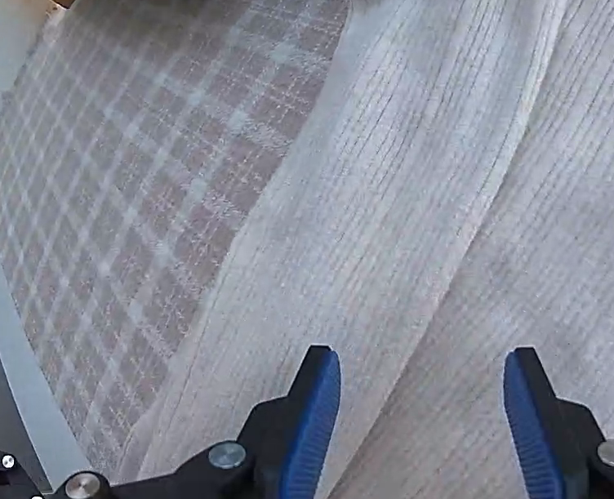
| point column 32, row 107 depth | 18 inches |
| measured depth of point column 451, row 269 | 6 inches |
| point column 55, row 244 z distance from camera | 14 inches |
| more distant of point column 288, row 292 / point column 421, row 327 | Point column 288, row 292 |
